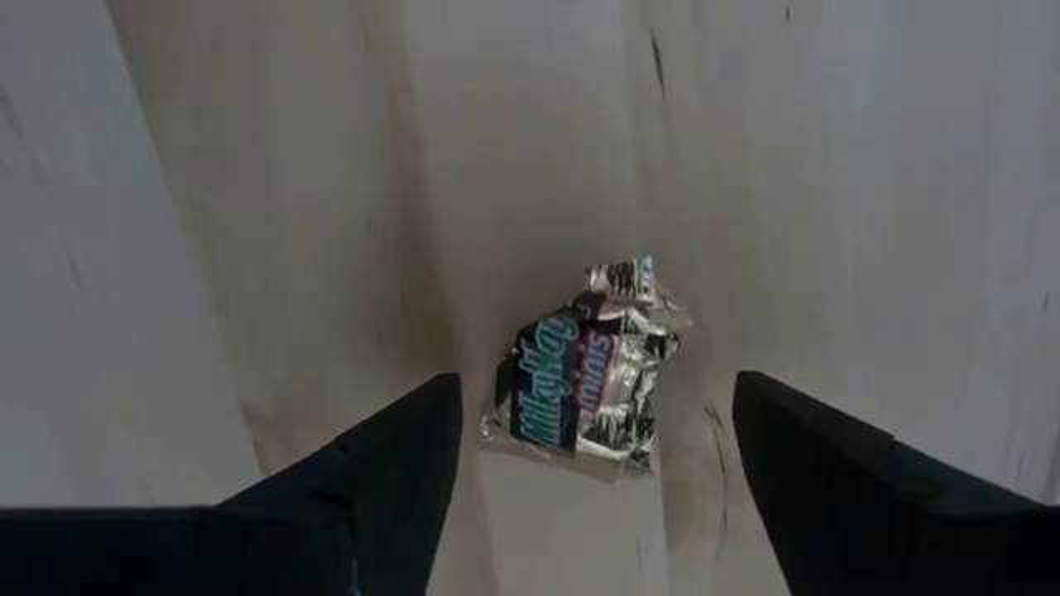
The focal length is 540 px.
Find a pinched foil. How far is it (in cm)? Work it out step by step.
Location: (568, 411)
Endpoints: (561, 463), (615, 263)
Size in the image = sqrt((615 - 561)**2 + (463 - 263)**2) = 207 px
Actual size ~ 4.0 cm
Distance from the camera = focal length * actual size / size in the image = 540 * 4.0 / 207 = 10.4 cm
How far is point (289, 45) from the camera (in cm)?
9.7
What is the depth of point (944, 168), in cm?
10.3
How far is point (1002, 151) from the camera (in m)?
0.102
